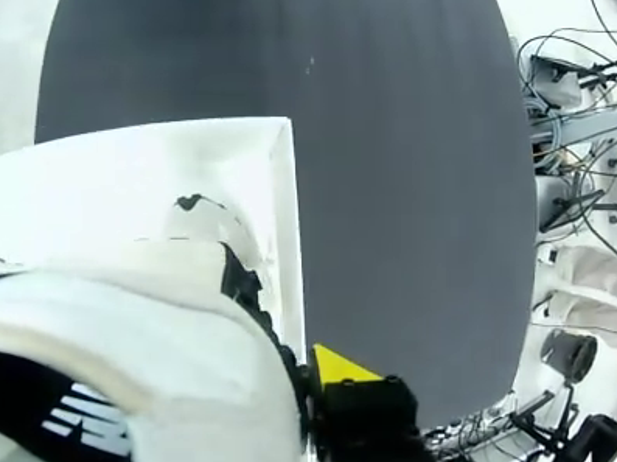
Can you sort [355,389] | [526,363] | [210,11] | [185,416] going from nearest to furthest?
[185,416]
[355,389]
[210,11]
[526,363]

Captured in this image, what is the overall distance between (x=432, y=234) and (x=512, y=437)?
171.9cm

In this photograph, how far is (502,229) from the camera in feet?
1.359

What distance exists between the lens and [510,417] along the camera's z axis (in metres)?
1.371

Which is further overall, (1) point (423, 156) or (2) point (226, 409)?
(1) point (423, 156)

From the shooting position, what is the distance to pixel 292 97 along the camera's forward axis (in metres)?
0.351

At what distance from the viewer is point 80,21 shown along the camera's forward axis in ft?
0.962

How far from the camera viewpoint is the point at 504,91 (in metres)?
0.406

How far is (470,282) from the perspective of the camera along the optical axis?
0.408 metres

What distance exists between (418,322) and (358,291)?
99 millimetres

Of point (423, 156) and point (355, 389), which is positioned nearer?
point (355, 389)

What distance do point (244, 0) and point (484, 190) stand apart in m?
0.401

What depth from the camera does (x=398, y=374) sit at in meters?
0.397

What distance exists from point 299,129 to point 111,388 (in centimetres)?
33.4

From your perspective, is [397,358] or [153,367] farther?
[397,358]

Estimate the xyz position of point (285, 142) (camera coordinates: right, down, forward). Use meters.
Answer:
(-0.015, -0.061, 0.219)

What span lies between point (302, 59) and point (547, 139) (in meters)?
1.155

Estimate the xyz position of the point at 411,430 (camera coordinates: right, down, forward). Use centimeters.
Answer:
(2.7, 5.0, 7.0)

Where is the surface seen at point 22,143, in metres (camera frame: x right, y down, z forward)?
(-0.371, -0.117, 0.295)

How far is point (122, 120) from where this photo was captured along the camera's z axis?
0.318 meters

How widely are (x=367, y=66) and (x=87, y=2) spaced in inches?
15.68

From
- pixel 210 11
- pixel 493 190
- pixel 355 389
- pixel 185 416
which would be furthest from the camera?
pixel 493 190

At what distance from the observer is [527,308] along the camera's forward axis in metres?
0.435
